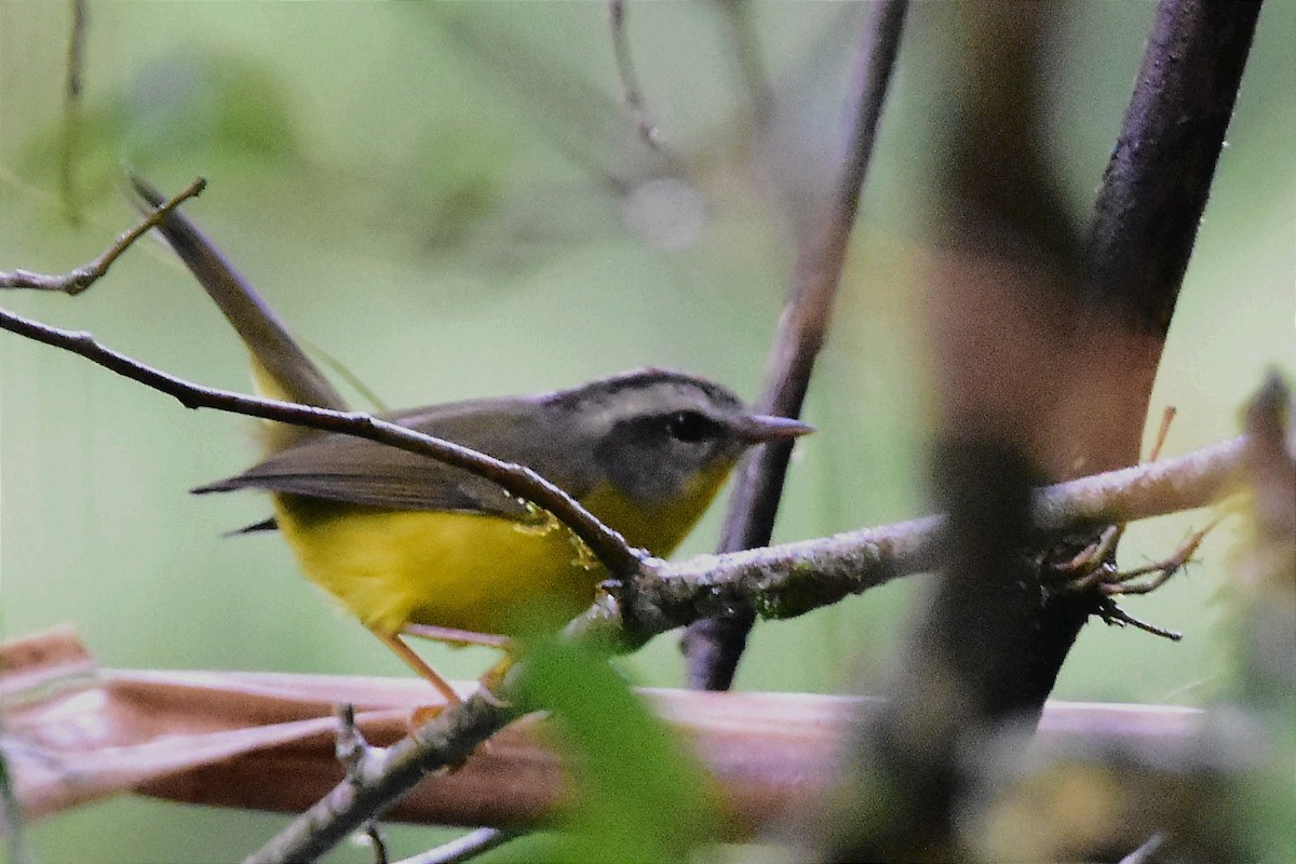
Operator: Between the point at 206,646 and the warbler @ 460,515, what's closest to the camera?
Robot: warbler @ 460,515
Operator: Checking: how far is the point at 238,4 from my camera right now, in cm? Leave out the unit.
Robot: 30.1
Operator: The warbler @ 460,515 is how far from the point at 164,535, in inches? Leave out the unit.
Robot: 3.0
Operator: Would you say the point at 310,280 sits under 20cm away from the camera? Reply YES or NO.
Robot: NO
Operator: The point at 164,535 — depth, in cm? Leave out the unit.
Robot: 34.1
